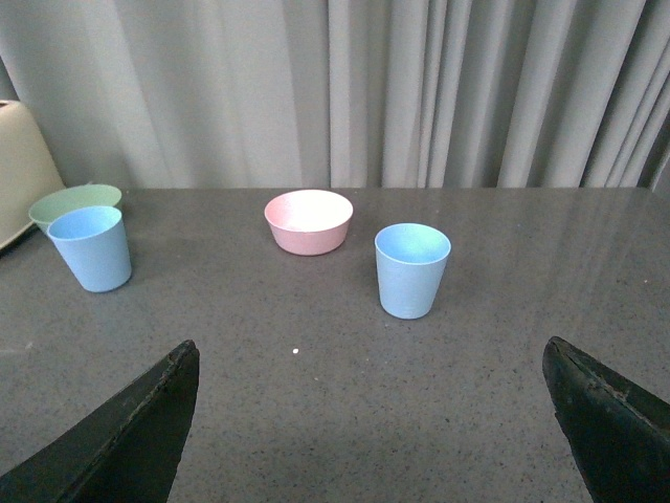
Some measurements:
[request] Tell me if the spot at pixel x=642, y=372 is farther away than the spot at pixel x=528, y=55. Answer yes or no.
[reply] no
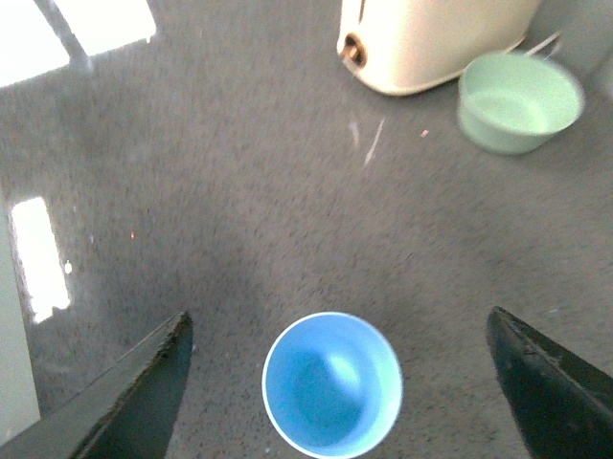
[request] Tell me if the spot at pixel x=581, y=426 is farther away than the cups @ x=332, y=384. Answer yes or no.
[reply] no
